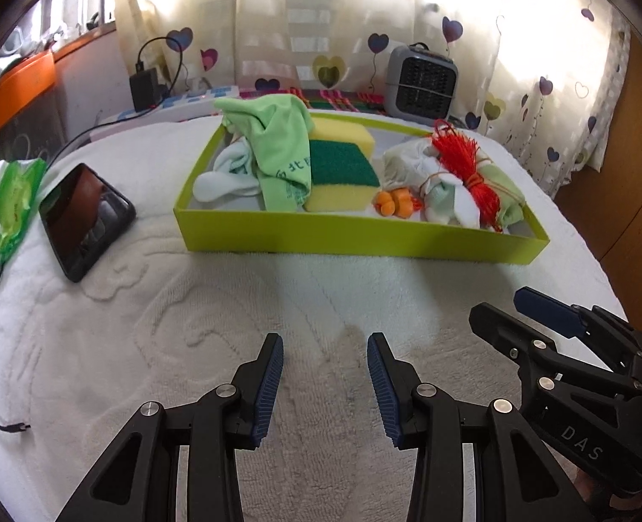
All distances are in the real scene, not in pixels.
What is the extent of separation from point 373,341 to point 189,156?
0.769 ft

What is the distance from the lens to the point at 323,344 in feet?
0.421

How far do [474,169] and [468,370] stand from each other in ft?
0.526

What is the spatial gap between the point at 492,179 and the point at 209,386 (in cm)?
25.2

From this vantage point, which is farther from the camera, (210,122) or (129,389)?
(210,122)

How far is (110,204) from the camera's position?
0.506 ft

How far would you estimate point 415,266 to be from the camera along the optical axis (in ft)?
0.544

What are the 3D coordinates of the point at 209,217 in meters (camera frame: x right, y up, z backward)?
(-0.059, 0.023, -0.129)

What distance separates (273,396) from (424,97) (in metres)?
0.432

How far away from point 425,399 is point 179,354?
0.114 meters

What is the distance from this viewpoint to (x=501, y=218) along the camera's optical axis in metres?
0.177

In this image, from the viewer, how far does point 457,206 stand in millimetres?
159

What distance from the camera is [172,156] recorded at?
219 millimetres

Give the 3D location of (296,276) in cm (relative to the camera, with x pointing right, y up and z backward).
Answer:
(-1.4, -0.9, -15.0)

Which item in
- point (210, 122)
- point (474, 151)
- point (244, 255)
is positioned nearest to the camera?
point (244, 255)

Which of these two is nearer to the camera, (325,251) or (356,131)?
(325,251)

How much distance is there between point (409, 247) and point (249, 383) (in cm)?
12.1

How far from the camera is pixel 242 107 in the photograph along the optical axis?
154 millimetres

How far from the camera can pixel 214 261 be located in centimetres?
14.9

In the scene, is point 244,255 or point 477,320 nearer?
point 477,320

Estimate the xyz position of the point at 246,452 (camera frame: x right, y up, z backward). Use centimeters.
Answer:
(-3.3, -8.4, -9.0)

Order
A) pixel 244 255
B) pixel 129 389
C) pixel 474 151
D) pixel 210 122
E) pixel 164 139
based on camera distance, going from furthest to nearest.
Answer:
pixel 210 122
pixel 164 139
pixel 474 151
pixel 244 255
pixel 129 389

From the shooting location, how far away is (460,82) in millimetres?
426
